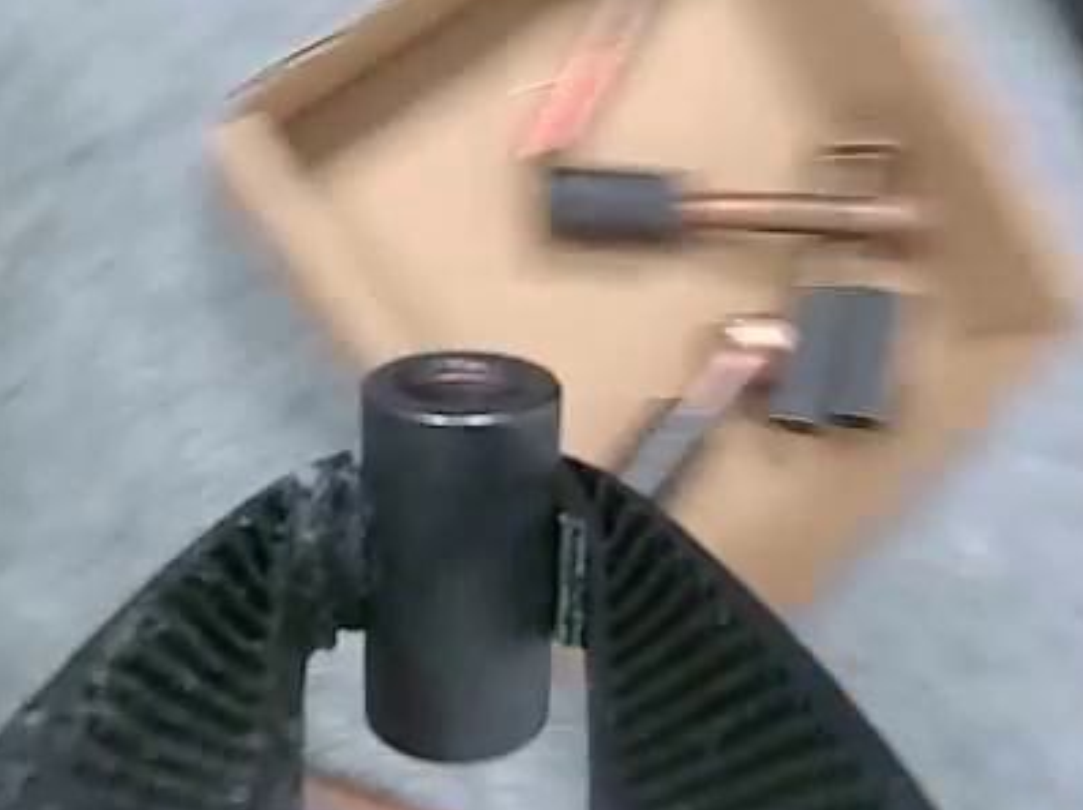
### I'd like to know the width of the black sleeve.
2.0 cm

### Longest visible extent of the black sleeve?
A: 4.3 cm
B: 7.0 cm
A

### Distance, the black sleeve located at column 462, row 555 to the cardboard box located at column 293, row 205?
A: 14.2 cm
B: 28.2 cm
A

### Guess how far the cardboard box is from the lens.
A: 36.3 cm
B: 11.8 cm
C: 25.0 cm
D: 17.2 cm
C

